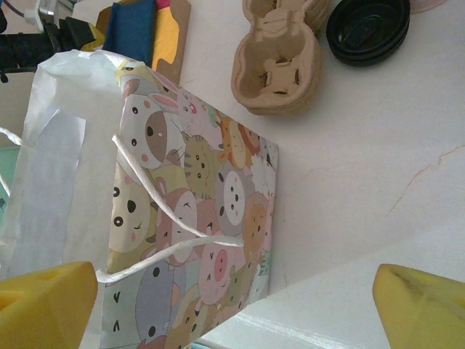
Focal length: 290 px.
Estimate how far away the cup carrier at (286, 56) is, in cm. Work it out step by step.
Physical size ~ 10.9 cm
Opposite edges: (236, 51), (321, 60)
Apparent size = sqrt((321 - 236)**2 + (60 - 51)**2) = 85 px
Distance from the camera = focal length * physical size / apparent size = 290 * 10.9 / 85 = 37.2 cm
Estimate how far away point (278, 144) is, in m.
0.407
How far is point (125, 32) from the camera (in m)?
0.605
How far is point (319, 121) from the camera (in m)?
0.383
